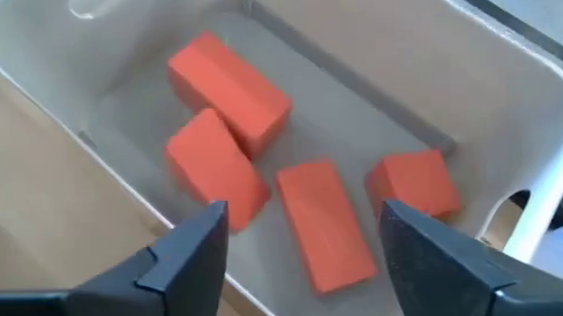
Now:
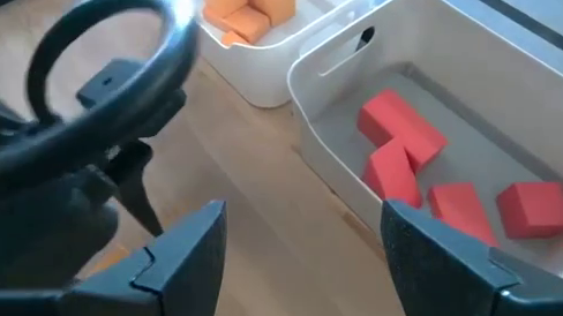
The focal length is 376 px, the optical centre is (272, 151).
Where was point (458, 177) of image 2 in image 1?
[317, 150]
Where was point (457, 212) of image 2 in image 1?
[309, 208]
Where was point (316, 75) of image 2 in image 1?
[72, 17]
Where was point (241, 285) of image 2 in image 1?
out of view
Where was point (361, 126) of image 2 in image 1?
[177, 90]
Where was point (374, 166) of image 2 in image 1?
[175, 155]
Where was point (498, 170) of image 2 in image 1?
[369, 134]
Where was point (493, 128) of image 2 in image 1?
[359, 78]
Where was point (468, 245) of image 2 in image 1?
on the gripper
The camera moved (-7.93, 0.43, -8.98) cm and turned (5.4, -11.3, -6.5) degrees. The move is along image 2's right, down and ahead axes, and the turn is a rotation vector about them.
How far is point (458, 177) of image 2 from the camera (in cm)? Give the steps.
In image 1: (317, 150)
Lens distortion: small
Corrected for the turn = (317, 150) rotated by (-5.4, 11.3, 6.5) degrees = (393, 196)
Parallax in x = 393 − 458 = -65 px
Pixels from centre = 393 − 272 = 121 px
Depth = (focal length × move right − pixels from centre × move ahead) ÷ parallax = (376 × (-7.93) − 121 × (-8.98)) ÷ (-65) = (-2981.68 − (-1086.58)) ÷ (-65) = -1895.1 ÷ (-65) = 29.2 cm
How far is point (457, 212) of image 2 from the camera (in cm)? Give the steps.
In image 1: (309, 208)
Lens distortion: small
Corrected for the turn = (309, 208) rotated by (-5.4, 11.3, 6.5) degrees = (378, 256)
Parallax in x = 378 − 457 = -79 px
Pixels from centre = 378 − 272 = 106 px
Depth = (focal length × move right − pixels from centre × move ahead) ÷ parallax = (376 × (-7.93) − 106 × (-8.98)) ÷ (-79) = (-2981.68 − (-951.88)) ÷ (-79) = -2029.8 ÷ (-79) = 25.7 cm
